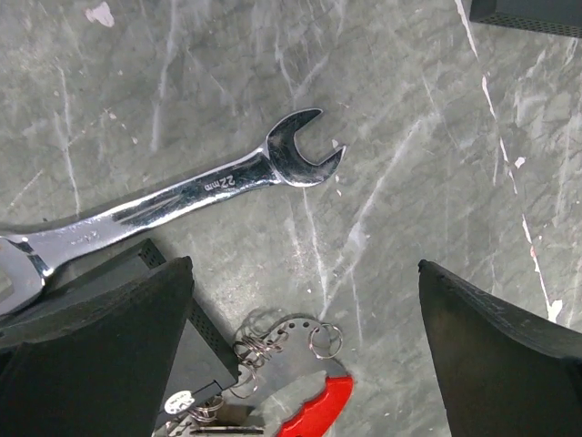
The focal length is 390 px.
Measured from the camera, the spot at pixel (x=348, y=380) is 277 millimetres away.
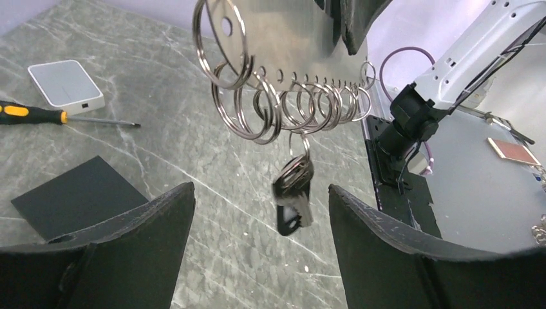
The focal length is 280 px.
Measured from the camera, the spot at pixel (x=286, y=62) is 93 millimetres away.
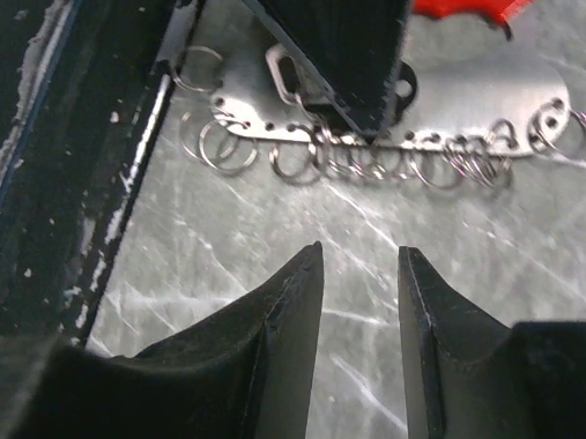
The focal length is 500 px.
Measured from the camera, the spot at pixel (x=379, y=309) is 195 millimetres away.
